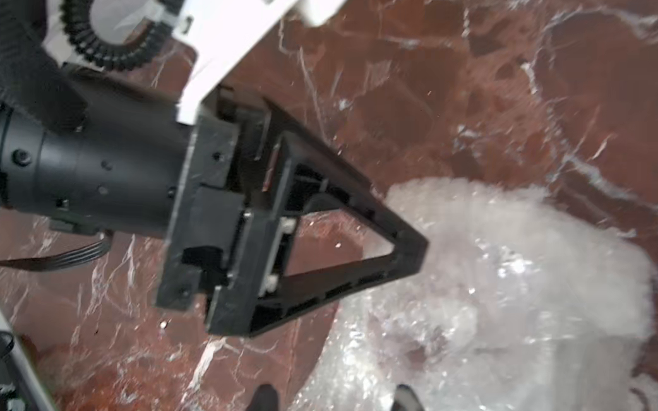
How far into the scene is the surface at (345, 276), counting from the camera (inches)?

6.7

Depth to the surface at (494, 245), please. I need it in inches.

8.1

In this picture, how far from the camera is the surface at (401, 17) (inches)?

15.3

